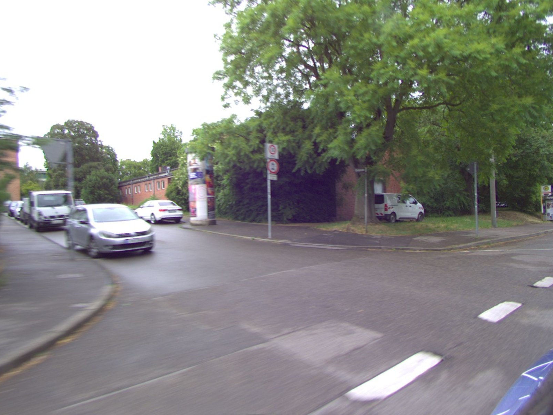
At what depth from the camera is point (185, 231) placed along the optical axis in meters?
16.0

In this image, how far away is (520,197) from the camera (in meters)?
38.5

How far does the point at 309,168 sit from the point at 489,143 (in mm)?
9473

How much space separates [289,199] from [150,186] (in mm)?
32869

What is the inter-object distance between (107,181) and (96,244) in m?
44.6

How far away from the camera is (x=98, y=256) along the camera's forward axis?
9.50 meters

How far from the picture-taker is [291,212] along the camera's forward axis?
64.8 feet

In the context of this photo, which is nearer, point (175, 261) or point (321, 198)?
point (175, 261)

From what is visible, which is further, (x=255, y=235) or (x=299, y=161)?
(x=299, y=161)

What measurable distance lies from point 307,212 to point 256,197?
323 centimetres

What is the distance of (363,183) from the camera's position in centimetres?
1533

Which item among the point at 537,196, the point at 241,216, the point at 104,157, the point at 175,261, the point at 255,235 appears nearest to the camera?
the point at 175,261

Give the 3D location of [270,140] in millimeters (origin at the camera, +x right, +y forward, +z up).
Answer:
(-298, 16777, 3150)

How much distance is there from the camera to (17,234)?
14287 millimetres

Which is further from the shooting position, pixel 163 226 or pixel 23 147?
pixel 163 226

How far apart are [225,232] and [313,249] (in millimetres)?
5242

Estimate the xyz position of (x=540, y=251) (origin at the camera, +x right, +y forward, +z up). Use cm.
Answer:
(822, 1121, -131)

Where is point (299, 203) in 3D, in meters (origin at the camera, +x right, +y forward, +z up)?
(1.37, 21.04, 0.24)

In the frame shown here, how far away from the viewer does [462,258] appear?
9.54 meters

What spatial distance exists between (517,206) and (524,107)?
107 feet

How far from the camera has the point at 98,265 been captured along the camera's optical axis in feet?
25.3

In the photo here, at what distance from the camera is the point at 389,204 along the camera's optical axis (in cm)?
2129

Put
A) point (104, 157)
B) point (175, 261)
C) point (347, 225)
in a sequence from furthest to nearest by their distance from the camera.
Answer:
point (104, 157) → point (347, 225) → point (175, 261)
